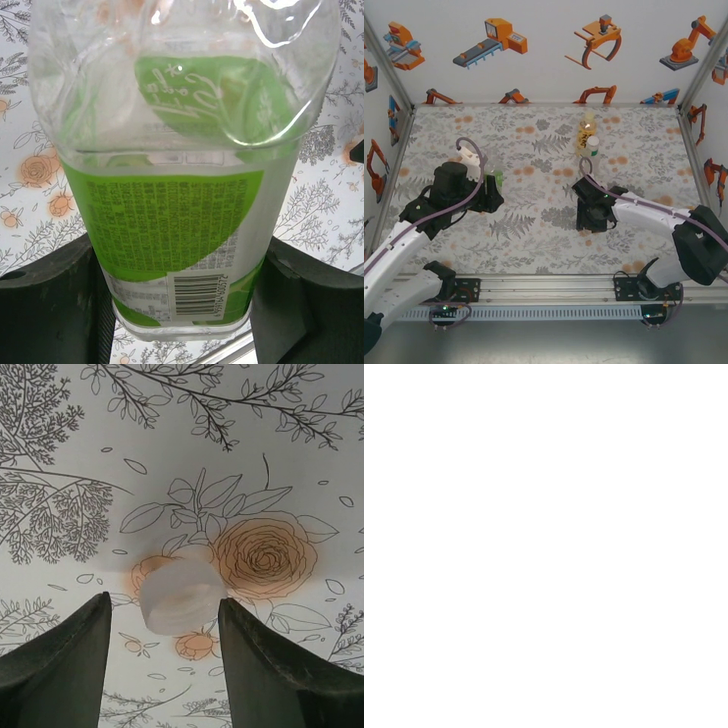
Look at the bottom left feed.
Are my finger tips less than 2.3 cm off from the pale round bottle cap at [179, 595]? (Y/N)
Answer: Y
